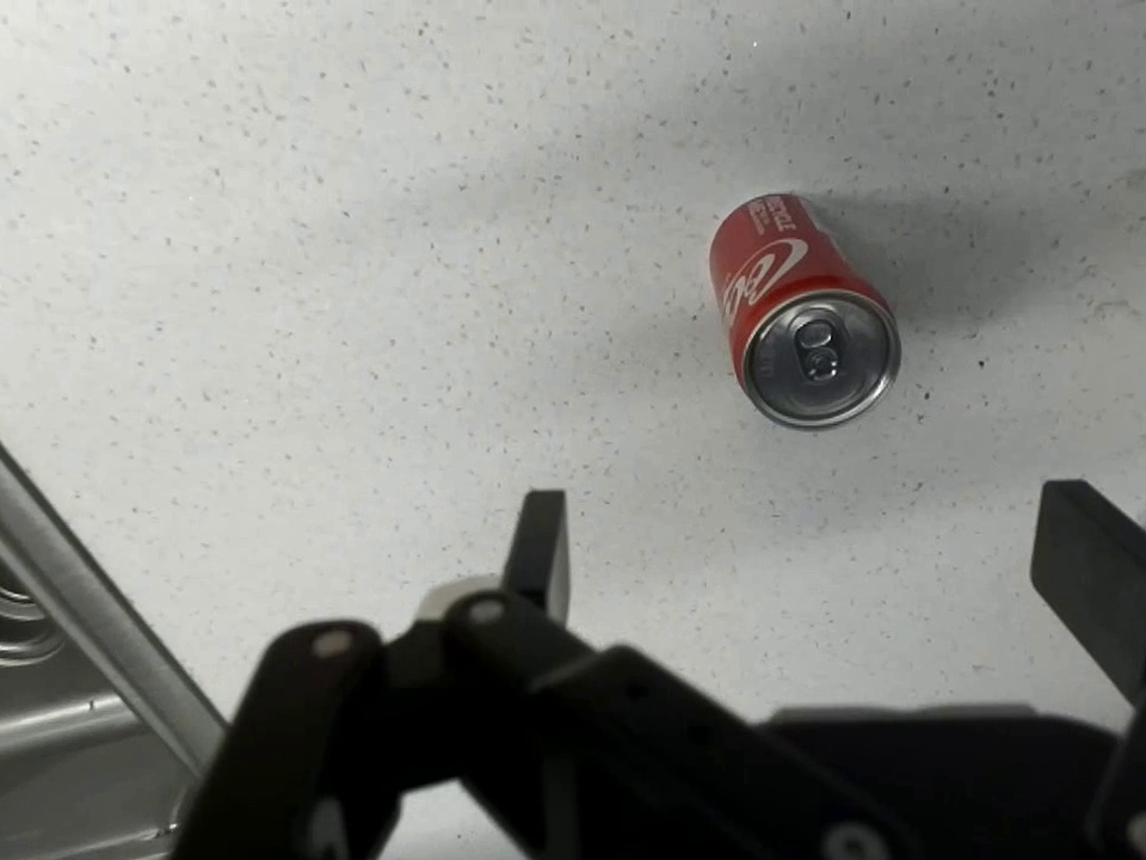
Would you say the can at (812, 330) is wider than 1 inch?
yes
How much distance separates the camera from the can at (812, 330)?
In camera coordinates, the can at (812, 330) has a depth of 11.0 inches.
